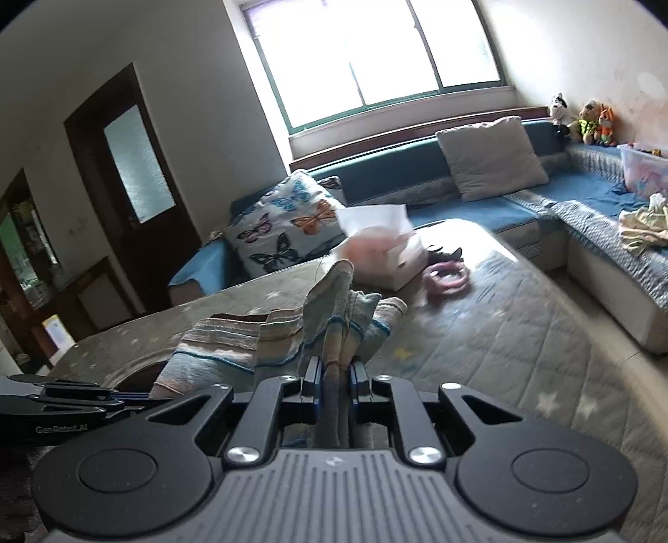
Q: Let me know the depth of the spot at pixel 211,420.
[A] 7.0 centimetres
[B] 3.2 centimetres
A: [A]
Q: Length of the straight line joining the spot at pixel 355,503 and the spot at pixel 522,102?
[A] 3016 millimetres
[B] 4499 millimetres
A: [A]
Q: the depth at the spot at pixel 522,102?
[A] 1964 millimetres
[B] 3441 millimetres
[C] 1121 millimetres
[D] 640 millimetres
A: [A]
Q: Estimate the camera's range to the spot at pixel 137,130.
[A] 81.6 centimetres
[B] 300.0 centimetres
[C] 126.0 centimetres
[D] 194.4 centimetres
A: [D]
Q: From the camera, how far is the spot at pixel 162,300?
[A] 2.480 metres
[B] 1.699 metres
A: [A]
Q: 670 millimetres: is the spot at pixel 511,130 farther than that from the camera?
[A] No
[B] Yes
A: [B]
